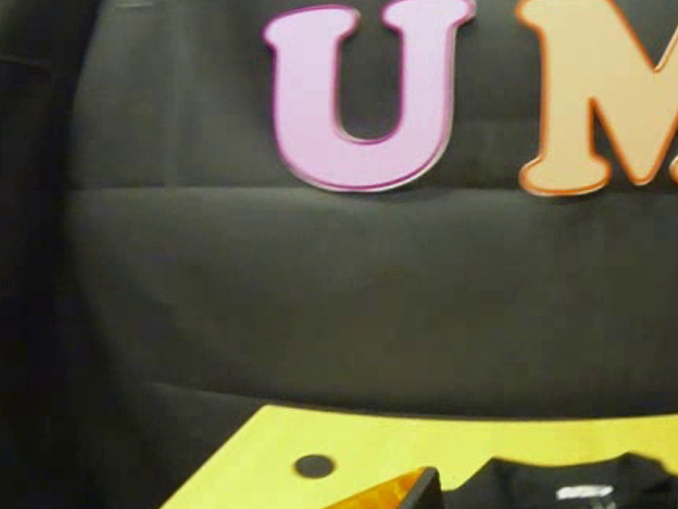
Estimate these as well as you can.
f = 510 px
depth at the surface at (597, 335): 419 millimetres
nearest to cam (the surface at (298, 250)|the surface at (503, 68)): the surface at (503, 68)
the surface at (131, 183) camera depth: 604 millimetres
